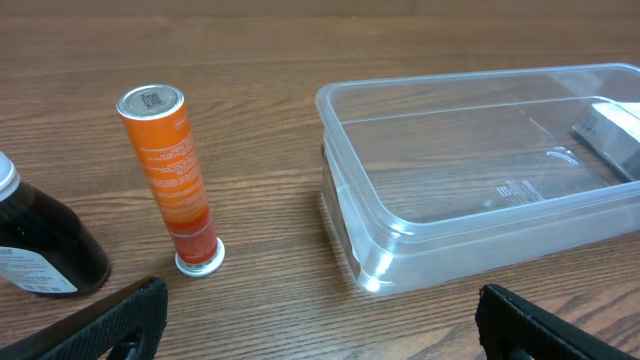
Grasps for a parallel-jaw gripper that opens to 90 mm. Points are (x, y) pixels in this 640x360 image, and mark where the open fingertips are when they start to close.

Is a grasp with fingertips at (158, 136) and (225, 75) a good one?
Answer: No

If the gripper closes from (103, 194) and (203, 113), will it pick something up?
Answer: Yes

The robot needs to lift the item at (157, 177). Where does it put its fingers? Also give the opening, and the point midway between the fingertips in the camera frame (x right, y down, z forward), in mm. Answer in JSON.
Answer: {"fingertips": [[113, 168], [217, 140]], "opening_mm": 49, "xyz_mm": [-76, -14, 161]}

